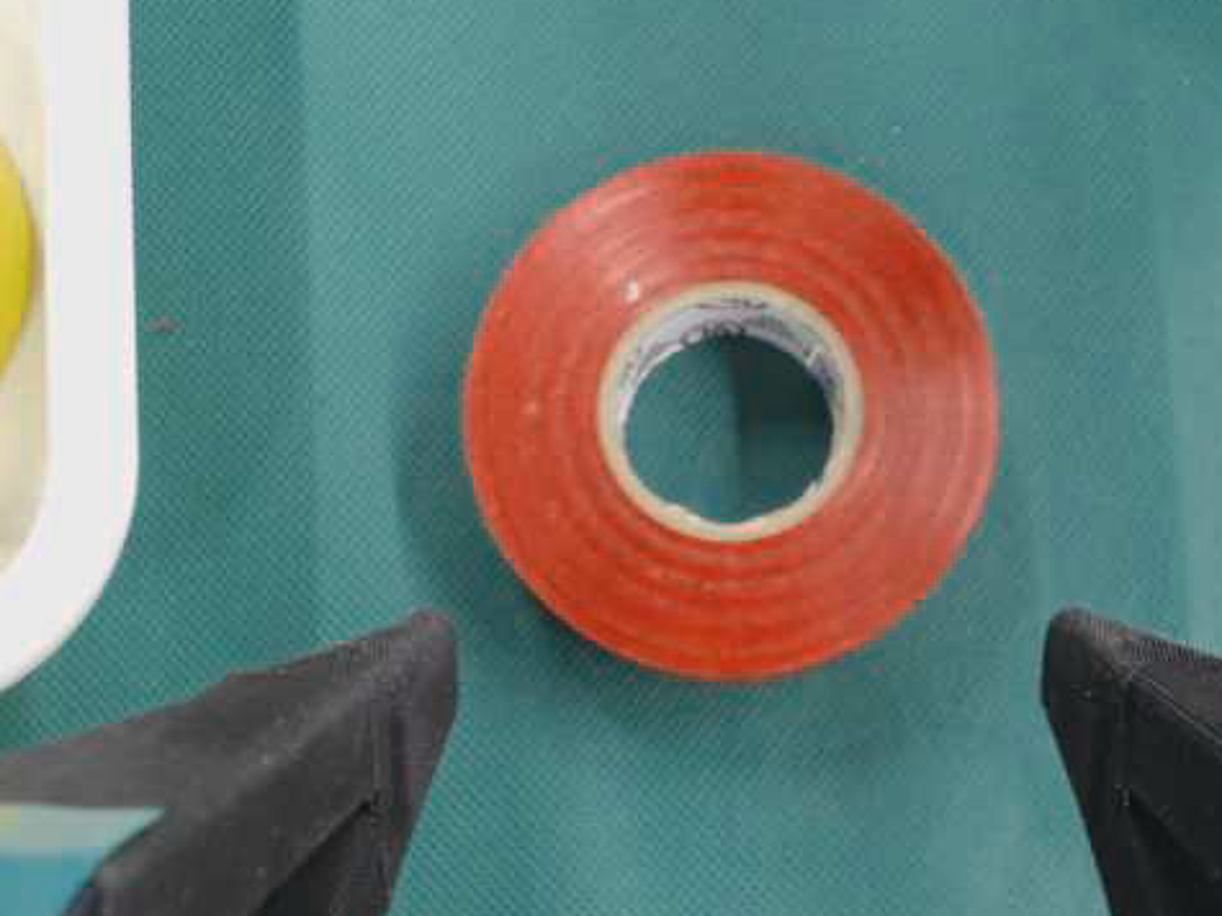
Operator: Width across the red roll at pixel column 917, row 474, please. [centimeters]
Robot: 7.4 cm
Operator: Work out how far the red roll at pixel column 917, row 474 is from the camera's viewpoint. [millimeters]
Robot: 225 mm
